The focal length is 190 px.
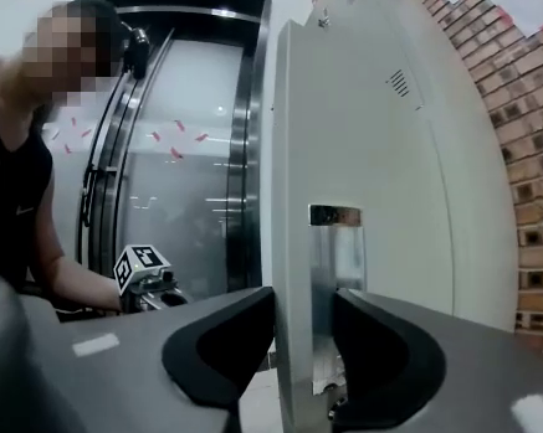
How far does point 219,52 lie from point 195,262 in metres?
1.63

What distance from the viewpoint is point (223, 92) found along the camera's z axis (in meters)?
1.23

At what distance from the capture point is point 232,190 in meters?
1.16

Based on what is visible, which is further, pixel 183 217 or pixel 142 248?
pixel 183 217

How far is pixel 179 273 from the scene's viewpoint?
3.475 ft

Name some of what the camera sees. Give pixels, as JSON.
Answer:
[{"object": "metal handle", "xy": [338, 252]}]

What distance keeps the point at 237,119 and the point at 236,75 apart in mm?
442

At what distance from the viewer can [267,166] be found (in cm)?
102.4

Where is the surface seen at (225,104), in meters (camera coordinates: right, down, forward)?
(-0.351, -0.784, 1.221)

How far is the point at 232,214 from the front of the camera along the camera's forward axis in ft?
3.73

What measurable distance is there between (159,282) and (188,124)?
1.16m

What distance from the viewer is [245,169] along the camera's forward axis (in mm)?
1197

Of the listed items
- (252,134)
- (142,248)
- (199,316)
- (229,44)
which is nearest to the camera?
(199,316)

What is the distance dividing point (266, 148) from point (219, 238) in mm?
592

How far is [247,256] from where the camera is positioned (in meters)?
0.97

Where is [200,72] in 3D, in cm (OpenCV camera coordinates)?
(-59.2, -108.7, 121.8)

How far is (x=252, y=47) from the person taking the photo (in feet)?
4.31
